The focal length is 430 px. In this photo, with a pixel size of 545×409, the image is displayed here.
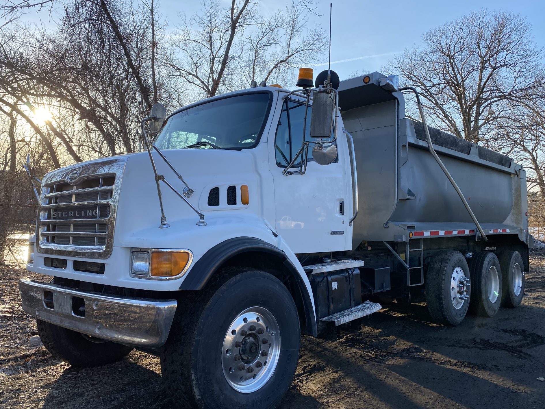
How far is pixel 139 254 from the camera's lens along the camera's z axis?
2.92 meters

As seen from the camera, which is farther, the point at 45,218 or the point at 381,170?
the point at 381,170

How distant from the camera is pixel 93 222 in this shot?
3.15 meters

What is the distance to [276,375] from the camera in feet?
10.9

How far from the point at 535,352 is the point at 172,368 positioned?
4351 millimetres

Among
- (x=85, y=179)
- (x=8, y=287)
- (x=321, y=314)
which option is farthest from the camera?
(x=8, y=287)

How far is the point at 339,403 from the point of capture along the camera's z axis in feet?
11.6

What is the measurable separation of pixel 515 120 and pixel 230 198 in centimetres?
2416

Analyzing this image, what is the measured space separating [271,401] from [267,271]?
3.25 feet

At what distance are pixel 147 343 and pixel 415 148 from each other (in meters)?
4.48

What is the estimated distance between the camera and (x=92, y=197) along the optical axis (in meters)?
3.22

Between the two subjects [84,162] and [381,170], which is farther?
[381,170]

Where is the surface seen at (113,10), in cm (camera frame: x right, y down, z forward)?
(-319, -388, 866)

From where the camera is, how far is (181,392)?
2797 millimetres

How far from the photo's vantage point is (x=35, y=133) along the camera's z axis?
871 centimetres

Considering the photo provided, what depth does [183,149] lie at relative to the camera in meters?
3.84

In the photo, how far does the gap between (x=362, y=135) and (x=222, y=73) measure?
7.11 metres

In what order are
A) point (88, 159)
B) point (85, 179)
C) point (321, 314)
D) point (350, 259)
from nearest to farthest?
1. point (85, 179)
2. point (321, 314)
3. point (350, 259)
4. point (88, 159)

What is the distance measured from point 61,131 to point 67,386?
6.16m

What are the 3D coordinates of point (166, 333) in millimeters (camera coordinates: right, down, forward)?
(-668, 815, 2719)

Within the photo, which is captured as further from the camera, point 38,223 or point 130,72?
point 130,72

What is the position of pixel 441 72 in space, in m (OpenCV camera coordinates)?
(9.83, -7.67, 25.38)

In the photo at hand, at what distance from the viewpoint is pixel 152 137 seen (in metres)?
4.89
